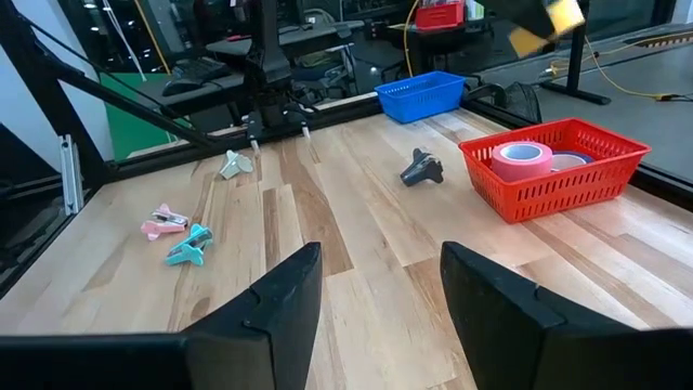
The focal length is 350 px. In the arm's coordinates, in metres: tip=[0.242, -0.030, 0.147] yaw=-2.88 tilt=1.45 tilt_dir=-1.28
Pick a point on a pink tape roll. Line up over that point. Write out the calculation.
Pink tape roll: pixel (521, 158)
Spot straight below the gripper: below the picture
Error right in the picture ≈ 0.156 m
Error up in the picture ≈ 0.272 m
Picture right, in the arm's axes = (cos(yaw), sin(yaw)) = (cos(-2.88), sin(-2.88)) = (-0.966, -0.259)
Picture up, in the arm's axes = (-sin(yaw), cos(yaw)) = (0.259, -0.966)
Move = error right * picture right + error up * picture up = 0.156 * (-0.966, -0.259) + 0.272 * (0.259, -0.966) = (-0.080, -0.303) m
Goal = tip + move = (0.242, -0.030) + (-0.080, -0.303) = (0.162, -0.333) m
Length of the move = sqrt((-0.080)^2 + (-0.303)^2) = 0.313 m
Lined up to begin with (within 0.02 m)? 0.313 >= 0.02, so no
